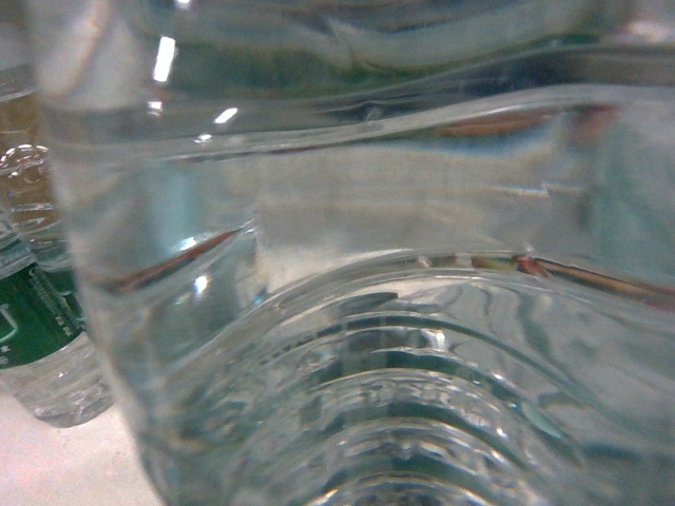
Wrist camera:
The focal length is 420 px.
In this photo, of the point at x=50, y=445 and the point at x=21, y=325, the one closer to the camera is the point at x=21, y=325.
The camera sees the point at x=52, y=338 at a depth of 242 millimetres.
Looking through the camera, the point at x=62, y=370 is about 254 millimetres away.
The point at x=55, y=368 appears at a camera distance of 250 millimetres.
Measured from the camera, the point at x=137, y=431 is 236 millimetres away.
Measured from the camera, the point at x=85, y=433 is 272 millimetres away.
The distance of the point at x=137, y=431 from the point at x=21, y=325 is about 83 millimetres.
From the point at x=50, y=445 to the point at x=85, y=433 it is 22 millimetres.
